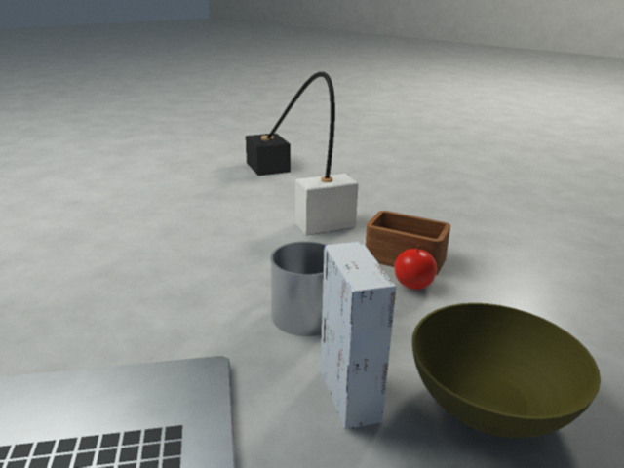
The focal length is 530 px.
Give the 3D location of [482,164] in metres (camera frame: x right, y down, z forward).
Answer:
(0.414, -0.170, 1.284)

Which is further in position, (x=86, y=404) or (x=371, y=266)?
(x=86, y=404)

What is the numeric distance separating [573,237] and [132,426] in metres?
0.778

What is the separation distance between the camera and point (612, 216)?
3.308 ft

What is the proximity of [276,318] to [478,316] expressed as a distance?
244 millimetres

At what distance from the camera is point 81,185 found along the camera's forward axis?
3.623 feet

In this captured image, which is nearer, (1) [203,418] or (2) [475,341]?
(1) [203,418]

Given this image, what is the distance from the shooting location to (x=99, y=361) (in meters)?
0.605

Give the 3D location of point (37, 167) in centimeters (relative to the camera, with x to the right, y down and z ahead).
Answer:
(-62.7, -15.3, 120.4)

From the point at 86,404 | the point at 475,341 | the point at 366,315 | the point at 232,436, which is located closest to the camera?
the point at 366,315

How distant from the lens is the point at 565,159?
133.2cm

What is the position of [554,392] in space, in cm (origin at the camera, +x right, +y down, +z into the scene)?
(25.2, 16.4, 54.7)

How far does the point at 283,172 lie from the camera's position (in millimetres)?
1195

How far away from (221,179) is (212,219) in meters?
0.212

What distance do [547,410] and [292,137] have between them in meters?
1.072

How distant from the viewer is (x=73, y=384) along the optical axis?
553mm

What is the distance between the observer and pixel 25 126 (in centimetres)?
152.2

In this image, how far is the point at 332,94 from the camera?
84.8cm

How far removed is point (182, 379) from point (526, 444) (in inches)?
13.88

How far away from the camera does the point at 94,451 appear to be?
47.4 centimetres

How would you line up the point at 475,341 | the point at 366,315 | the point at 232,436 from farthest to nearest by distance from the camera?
the point at 475,341
the point at 232,436
the point at 366,315

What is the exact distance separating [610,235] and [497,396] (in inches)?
20.77
